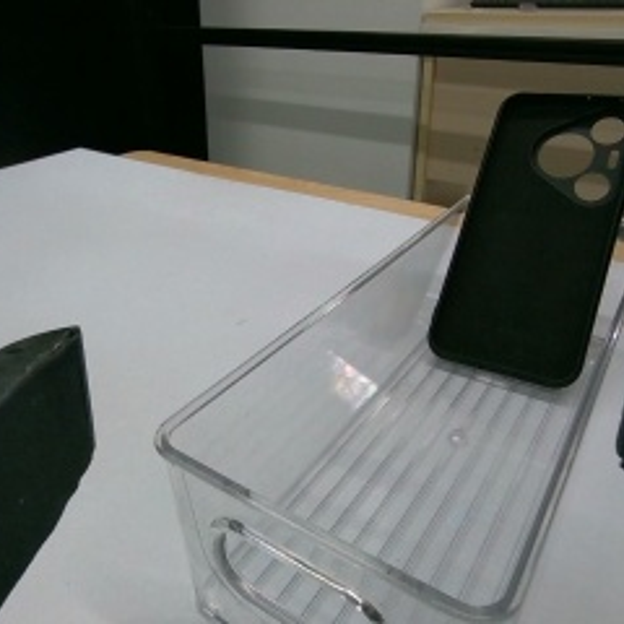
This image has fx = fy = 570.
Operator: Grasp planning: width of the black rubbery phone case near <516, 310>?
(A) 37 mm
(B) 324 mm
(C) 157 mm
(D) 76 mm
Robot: D
